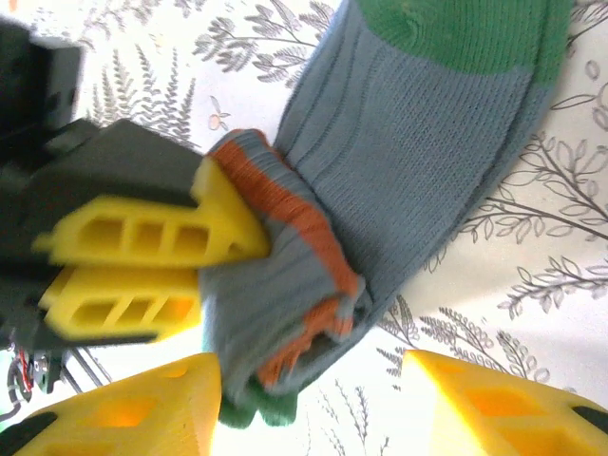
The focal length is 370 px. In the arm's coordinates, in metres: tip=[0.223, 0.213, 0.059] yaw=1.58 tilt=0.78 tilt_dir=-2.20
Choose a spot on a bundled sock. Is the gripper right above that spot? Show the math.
Bundled sock: at (416, 104)
Going straight down, the gripper lands at: (396, 325)
Gap right in the picture: about 0.016 m
Gap up in the picture: about 0.072 m
Picture right, in the arm's axes = (cos(yaw), sin(yaw)) = (cos(1.58), sin(1.58)) = (-0.009, 1.000)
Picture up, in the arm's axes = (-sin(yaw), cos(yaw)) = (-1.000, -0.009)
Move = gap right * picture right + gap up * picture up = 0.016 * (-0.009, 1.000) + 0.072 * (-1.000, -0.009) = (-0.072, 0.015) m
Target = tip + move = (0.223, 0.213) + (-0.072, 0.015) = (0.151, 0.228) m
Distance to move = sqrt((-0.072)^2 + 0.015^2) = 0.074 m
Lined up (within 0.02 m)? 0.074 >= 0.02, so no
